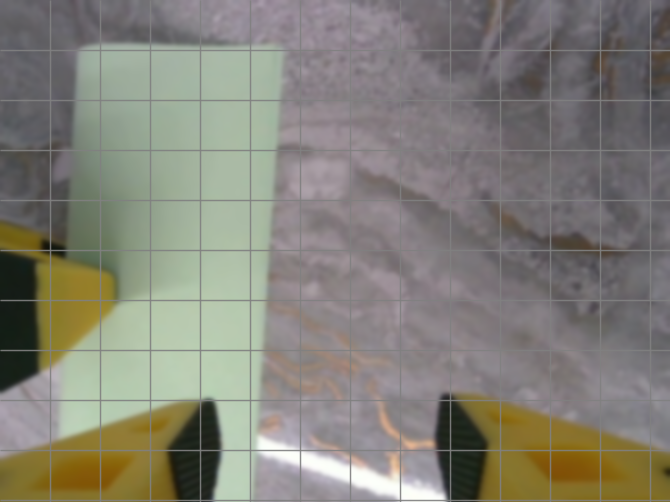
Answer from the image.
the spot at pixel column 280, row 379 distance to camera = 175 millimeters
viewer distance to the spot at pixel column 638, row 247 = 128 millimeters
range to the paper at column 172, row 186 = 194 millimeters
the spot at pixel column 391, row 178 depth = 156 millimeters
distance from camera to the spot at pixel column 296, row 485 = 172 millimeters
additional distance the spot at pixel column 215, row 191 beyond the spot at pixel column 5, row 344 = 42 millimeters
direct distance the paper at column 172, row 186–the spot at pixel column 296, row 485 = 122 millimeters
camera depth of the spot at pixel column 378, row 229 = 158 millimeters
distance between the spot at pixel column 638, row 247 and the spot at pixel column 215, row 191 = 140 millimeters
